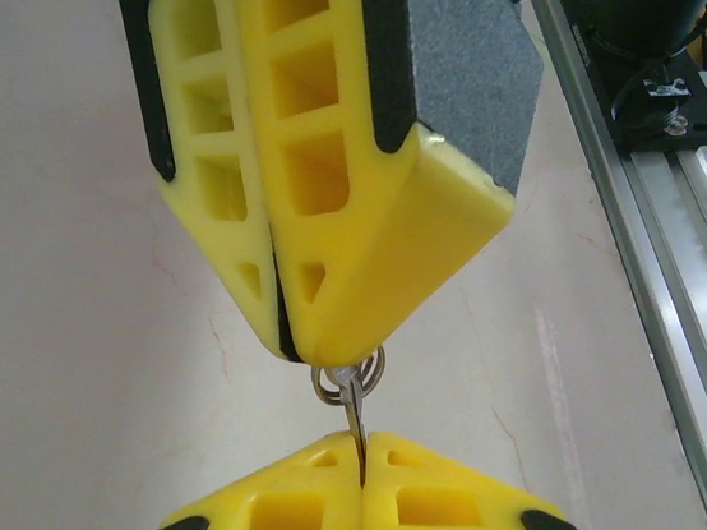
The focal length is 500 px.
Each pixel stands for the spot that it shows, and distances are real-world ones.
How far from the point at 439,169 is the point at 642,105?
0.329 meters

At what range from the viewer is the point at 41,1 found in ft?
1.375

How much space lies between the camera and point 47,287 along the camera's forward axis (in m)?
0.281

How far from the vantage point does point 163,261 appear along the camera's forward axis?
0.288 m

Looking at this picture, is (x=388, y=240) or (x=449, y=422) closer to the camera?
(x=388, y=240)

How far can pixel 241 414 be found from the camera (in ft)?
0.795

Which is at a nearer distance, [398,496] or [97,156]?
[398,496]

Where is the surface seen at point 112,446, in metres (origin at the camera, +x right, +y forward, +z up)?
(-0.115, 0.236, -0.086)

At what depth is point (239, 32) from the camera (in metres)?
0.068

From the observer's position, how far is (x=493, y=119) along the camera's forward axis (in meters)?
0.073

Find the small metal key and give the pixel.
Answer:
(356, 410)

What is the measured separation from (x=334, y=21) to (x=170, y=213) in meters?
0.267

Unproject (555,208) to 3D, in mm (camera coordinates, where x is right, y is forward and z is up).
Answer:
(121, 300, 34)

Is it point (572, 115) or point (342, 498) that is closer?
point (342, 498)

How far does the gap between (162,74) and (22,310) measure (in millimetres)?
252

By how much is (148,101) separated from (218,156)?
1.8 centimetres

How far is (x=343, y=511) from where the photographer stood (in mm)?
65

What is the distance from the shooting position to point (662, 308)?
263mm
